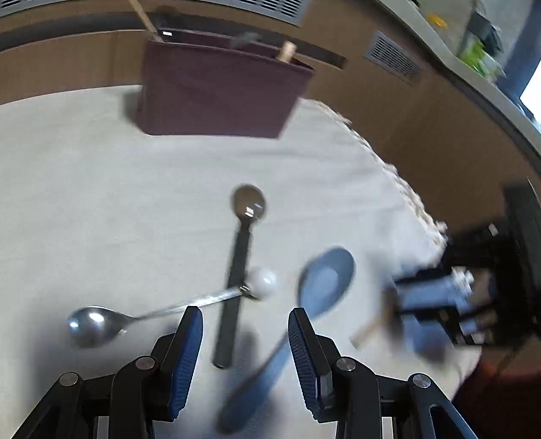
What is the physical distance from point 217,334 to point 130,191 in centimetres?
13.2

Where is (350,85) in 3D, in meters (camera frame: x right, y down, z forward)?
(0.187, -0.309, 0.527)

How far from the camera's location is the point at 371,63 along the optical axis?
1.633 feet

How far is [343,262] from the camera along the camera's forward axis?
21.6cm

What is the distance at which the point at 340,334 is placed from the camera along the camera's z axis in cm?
17.9

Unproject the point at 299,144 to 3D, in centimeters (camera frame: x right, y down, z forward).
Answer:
(3.9, -10.0, 33.9)

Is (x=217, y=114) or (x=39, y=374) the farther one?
(x=217, y=114)

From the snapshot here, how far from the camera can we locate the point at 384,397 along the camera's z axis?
63 mm

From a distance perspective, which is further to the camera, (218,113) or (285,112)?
(285,112)

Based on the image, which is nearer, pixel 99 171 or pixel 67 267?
pixel 67 267

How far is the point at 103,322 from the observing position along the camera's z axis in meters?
0.121

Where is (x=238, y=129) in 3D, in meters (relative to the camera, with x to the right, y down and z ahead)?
(-0.035, -0.104, 0.290)

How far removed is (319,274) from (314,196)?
0.098 m

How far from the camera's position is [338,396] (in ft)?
0.216

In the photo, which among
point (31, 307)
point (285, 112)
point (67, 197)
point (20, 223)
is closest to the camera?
point (31, 307)

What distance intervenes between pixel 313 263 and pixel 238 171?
0.115m

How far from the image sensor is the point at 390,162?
0.838 metres

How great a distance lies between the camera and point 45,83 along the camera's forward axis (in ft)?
0.725

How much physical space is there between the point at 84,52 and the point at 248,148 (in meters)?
0.265

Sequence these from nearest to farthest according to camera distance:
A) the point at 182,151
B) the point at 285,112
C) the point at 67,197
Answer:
1. the point at 67,197
2. the point at 182,151
3. the point at 285,112

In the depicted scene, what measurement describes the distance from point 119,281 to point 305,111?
40.5 cm

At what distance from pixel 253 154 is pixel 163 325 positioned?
20.4cm

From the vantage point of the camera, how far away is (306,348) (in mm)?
86
